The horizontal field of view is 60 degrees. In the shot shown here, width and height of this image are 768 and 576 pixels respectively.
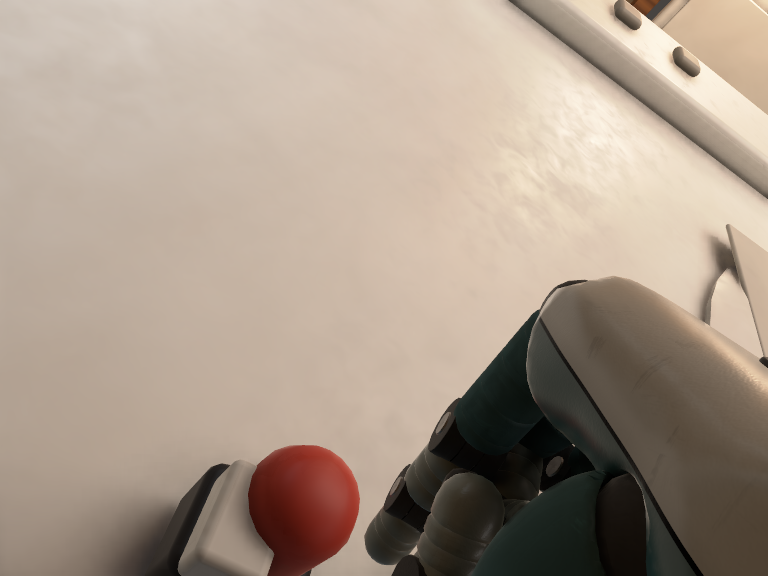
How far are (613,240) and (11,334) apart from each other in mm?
598

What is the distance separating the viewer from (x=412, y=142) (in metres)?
0.623

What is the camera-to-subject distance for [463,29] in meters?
0.838

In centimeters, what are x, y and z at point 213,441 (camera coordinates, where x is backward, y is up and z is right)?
(-35.1, -8.1, -9.0)

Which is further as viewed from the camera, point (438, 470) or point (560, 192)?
point (560, 192)

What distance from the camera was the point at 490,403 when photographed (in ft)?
0.502

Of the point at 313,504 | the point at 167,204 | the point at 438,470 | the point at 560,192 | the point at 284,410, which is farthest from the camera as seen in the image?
the point at 560,192

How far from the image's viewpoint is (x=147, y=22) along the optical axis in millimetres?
517

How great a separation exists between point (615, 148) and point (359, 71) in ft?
1.344

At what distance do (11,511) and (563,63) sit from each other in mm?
902

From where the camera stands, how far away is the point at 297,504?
22.9 centimetres

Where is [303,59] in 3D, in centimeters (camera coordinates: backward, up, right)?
(-60.4, 20.9, -7.3)

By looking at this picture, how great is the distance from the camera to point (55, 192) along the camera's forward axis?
0.386m

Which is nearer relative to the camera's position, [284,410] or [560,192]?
[284,410]

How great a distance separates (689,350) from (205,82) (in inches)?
18.93

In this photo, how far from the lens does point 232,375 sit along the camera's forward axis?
14.94 inches

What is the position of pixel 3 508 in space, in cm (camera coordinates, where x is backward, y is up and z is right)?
(-28.4, -9.4, -16.3)

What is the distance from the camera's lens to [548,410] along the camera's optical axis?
123mm

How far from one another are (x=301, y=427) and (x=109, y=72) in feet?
0.935

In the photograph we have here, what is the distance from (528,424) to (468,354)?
1.128 ft

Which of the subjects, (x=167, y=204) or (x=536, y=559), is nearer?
(x=536, y=559)

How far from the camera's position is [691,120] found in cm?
104.7

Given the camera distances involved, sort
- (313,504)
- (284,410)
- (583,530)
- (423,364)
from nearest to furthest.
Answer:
(583,530)
(313,504)
(284,410)
(423,364)
